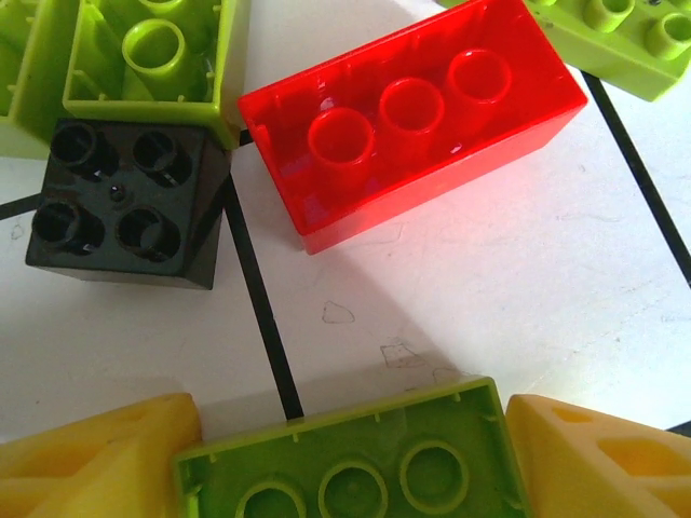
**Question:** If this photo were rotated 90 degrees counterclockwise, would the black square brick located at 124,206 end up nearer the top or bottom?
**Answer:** Bottom.

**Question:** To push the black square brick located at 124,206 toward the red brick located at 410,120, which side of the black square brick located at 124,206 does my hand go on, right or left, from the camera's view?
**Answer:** Left.

